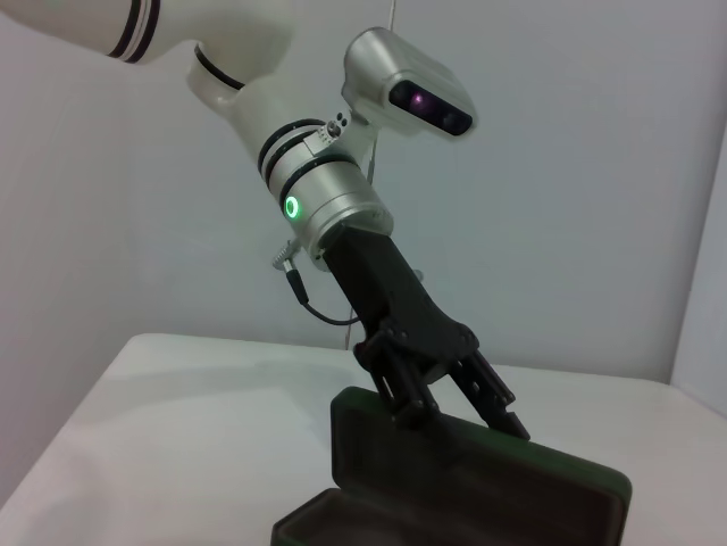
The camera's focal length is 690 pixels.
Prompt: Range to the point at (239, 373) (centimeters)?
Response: 62.5 cm.

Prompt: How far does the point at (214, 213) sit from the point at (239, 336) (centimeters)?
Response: 13.2 cm.

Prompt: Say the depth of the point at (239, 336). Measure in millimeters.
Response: 727 mm.

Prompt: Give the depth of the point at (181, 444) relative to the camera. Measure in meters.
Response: 0.469 m.

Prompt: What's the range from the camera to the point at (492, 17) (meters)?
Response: 0.680 m.

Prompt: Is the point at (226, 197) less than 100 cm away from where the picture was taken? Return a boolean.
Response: True

